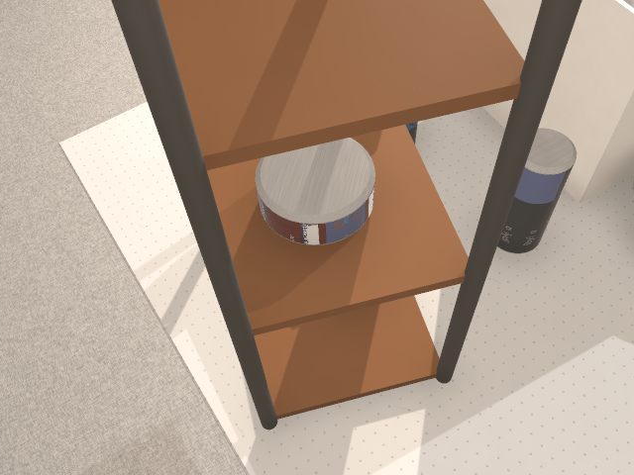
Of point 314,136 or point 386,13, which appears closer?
point 314,136

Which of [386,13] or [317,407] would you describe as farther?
[317,407]

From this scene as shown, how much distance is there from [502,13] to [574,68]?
0.10 m

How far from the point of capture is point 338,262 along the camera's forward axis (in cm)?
45.4

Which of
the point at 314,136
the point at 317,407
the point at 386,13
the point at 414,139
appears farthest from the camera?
the point at 414,139

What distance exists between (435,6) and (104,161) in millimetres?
529

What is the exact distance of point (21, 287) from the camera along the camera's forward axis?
1.61 m

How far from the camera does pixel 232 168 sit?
506mm

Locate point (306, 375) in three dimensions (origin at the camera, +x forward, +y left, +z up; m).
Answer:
(0.592, 0.010, -0.126)

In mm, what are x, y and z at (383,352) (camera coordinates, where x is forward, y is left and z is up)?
(602, -61, -106)

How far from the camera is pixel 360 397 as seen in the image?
588mm

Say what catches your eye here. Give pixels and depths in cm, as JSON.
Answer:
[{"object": "can", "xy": [317, 191], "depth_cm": 44.6}]

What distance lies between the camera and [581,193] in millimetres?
688

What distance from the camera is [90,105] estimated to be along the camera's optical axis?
6.440 feet

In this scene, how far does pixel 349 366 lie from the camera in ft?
1.95

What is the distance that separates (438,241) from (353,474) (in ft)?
0.74

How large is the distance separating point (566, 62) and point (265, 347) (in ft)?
1.28

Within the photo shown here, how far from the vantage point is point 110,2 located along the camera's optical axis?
88.33 inches
